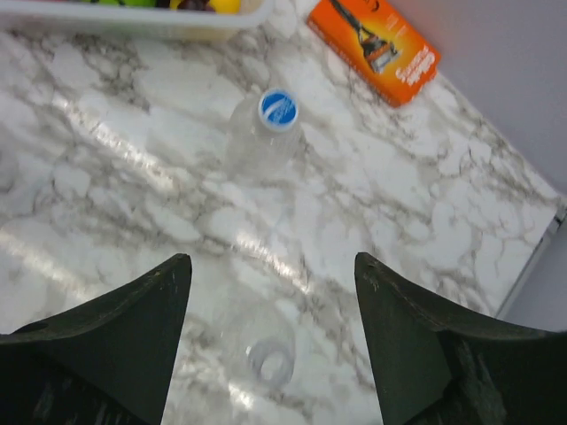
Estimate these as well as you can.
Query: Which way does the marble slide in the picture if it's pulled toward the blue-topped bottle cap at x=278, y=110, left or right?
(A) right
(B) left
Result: (A) right
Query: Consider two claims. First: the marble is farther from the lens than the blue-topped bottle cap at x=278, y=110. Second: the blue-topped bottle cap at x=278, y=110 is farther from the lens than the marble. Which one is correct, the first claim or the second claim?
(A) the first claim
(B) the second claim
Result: (A) the first claim
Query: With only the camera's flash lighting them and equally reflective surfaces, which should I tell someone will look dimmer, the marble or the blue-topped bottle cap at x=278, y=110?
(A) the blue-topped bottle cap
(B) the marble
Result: (B) the marble
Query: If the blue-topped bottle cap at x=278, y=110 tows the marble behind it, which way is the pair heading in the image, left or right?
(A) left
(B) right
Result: (B) right
